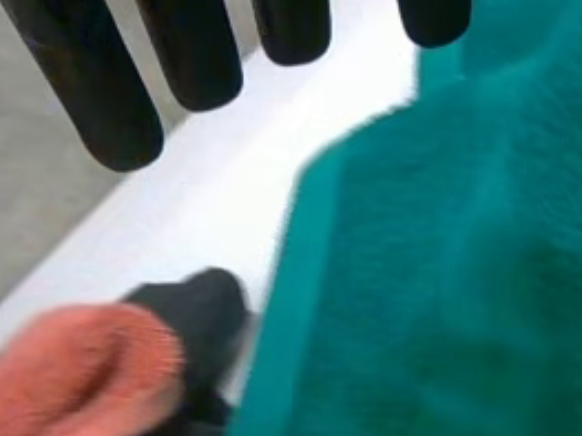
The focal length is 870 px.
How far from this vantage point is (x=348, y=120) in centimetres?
42.5

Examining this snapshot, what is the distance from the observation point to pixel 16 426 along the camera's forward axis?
24.1cm

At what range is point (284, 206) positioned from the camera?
396mm

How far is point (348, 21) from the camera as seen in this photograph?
573 millimetres

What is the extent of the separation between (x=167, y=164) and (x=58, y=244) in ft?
0.35

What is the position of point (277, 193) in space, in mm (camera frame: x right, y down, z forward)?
(-5, -11, 413)

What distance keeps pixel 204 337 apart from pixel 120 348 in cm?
5.5

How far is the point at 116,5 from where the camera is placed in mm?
656

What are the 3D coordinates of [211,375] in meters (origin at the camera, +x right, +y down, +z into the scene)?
(-0.026, 0.054, 0.301)

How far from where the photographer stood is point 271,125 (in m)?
0.51

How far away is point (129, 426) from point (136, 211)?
338 mm

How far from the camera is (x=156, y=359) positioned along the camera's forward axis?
0.843 feet

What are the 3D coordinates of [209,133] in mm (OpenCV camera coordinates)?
(-51, -53, 586)

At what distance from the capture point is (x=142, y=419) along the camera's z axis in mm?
240

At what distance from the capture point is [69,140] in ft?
2.13
